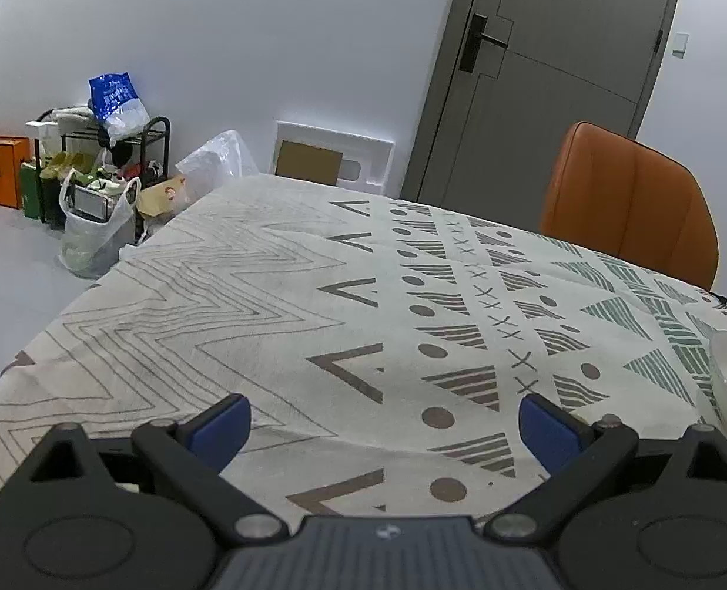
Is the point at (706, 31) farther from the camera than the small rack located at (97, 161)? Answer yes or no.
no
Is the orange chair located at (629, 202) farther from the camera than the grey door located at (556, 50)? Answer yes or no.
no
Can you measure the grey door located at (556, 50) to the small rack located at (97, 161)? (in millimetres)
1902 millimetres
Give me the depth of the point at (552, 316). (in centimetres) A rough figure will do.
34 centimetres
